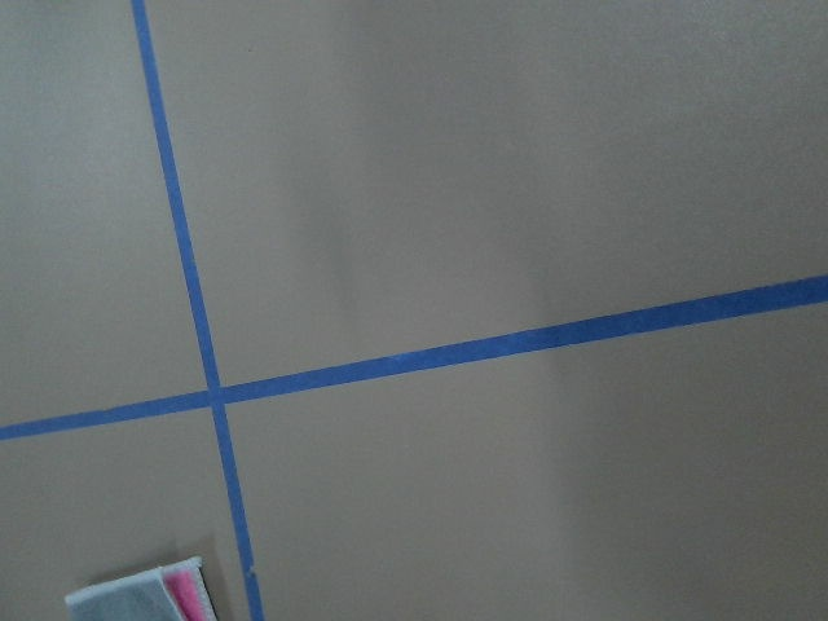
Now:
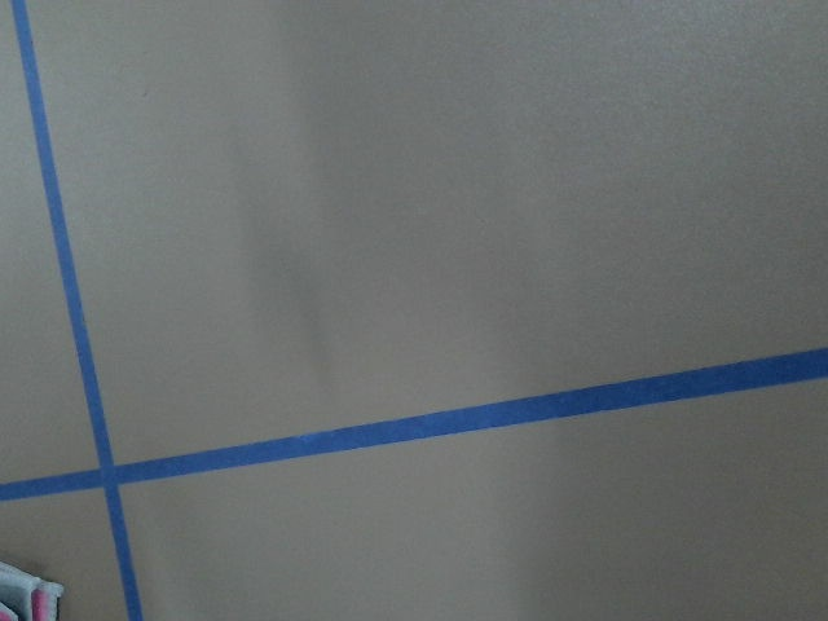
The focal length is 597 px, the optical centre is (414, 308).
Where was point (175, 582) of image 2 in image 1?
[277, 490]
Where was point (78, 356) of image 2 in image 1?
[188, 290]
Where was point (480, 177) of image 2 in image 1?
[563, 113]
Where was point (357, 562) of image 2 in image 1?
[444, 468]
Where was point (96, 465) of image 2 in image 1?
[204, 386]
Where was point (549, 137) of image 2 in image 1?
[630, 72]
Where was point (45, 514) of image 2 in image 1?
[159, 432]
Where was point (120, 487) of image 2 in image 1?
[226, 406]
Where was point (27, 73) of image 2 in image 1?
[139, 34]
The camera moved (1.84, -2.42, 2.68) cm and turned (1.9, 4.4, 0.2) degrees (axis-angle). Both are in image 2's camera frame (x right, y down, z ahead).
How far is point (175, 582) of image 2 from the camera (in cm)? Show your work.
Same point in image 1: (277, 490)
Lens distortion: small
Corrected for the turn = (277, 490) rotated by (-1.9, -4.4, -0.2) degrees = (227, 517)
Disparity in y = 517 - 582 = -65 px
Pixels from centre = 517 - 308 = 209 px
Depth = (focal length * move down - pixels from centre * move ahead) / disparity = (597 * (-2.42) - 209 * 2.68) / (-65) = (-1444.74 - 560.12) / (-65) = -2004.86 / (-65) = 30.8 cm
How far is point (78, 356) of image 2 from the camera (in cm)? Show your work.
Same point in image 1: (188, 290)
Lens distortion: small
Corrected for the turn = (188, 290) rotated by (-1.9, -4.4, -0.2) degrees = (134, 310)
Disparity in x = 134 - 78 = 56 px
Pixels from centre = 134 - 414 = -280 px
Depth = (focal length * move right - pixels from centre * move ahead) / disparity = (597 * 1.84 - (-280) * 2.68) / 56 = (1098.48 - (-750.4)) / 56 = 1848.88 / 56 = 33.0 cm
